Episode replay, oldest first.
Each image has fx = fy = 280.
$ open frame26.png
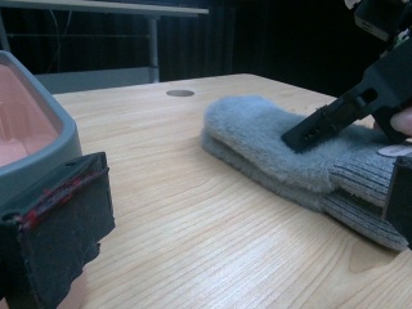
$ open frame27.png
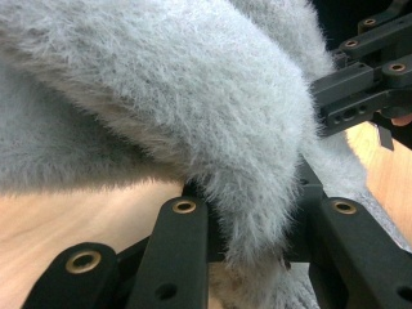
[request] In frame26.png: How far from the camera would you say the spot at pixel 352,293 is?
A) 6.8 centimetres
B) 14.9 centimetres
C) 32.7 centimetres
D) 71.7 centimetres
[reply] B
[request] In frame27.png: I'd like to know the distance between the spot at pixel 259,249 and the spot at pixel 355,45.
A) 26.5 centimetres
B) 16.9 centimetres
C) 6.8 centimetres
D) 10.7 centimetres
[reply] D
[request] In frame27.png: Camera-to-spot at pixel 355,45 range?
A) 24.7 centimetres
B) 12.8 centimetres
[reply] B
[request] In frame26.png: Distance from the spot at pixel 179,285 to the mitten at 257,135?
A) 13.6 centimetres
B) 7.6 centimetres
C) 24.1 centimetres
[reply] A
